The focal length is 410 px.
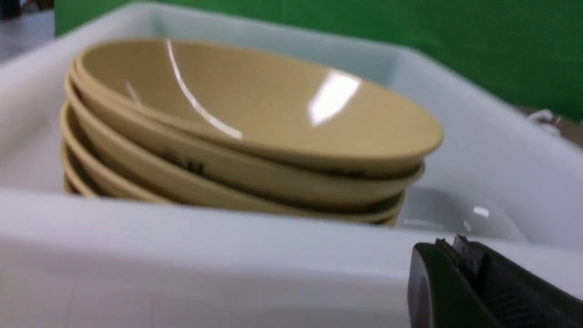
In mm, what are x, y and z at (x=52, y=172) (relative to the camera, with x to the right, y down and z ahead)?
(-152, 2, 262)

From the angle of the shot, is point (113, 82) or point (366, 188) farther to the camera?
point (113, 82)

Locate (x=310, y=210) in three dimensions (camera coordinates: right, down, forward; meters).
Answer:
(0.009, 0.020, 0.199)

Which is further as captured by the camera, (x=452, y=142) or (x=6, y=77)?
(x=452, y=142)

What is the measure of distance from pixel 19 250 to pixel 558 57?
702mm

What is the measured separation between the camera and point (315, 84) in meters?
0.36

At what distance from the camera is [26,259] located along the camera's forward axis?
14.8 cm

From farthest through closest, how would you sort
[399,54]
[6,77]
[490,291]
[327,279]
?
[399,54]
[6,77]
[327,279]
[490,291]

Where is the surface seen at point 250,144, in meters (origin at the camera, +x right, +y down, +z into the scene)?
(-0.018, -0.010, 0.172)

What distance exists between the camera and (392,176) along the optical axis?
0.21 m

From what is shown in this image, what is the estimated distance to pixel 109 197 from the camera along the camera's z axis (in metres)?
0.20

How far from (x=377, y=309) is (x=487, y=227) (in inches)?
9.04

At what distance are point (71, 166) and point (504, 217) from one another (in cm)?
32.5

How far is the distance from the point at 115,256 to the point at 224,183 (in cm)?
5.6

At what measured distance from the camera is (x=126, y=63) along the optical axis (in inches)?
11.01

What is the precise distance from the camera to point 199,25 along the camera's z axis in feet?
1.82

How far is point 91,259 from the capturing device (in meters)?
0.15

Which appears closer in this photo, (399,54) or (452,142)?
(452,142)

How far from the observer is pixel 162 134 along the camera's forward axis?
0.571 ft

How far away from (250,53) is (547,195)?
10.29 inches

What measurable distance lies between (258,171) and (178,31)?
1.450 ft

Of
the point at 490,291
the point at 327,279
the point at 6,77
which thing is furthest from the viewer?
the point at 6,77

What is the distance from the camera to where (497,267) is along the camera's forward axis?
0.10 meters
